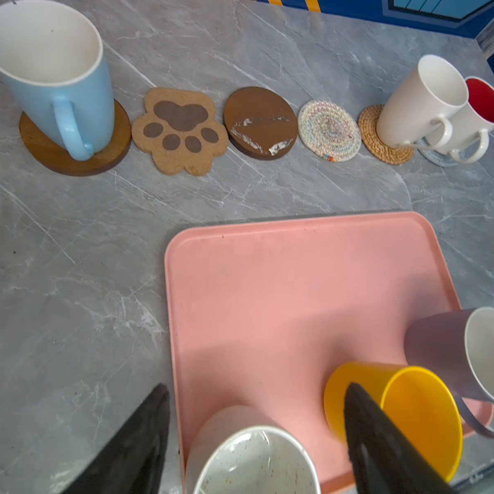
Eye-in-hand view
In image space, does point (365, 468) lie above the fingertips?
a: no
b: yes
a
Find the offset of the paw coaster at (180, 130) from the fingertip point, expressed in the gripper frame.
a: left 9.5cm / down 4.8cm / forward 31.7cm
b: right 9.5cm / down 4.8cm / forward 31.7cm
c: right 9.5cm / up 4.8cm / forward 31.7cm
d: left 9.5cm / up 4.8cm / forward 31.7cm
d
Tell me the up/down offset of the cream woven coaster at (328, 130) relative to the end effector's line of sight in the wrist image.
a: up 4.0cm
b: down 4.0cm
a
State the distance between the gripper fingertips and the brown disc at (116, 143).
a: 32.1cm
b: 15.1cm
a
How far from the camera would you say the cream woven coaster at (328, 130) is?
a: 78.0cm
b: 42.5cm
b
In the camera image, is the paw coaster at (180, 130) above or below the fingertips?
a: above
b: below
a
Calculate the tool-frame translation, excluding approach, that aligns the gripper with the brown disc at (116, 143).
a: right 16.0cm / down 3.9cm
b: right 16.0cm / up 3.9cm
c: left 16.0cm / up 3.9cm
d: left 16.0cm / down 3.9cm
c
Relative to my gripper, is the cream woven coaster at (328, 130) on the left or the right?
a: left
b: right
b
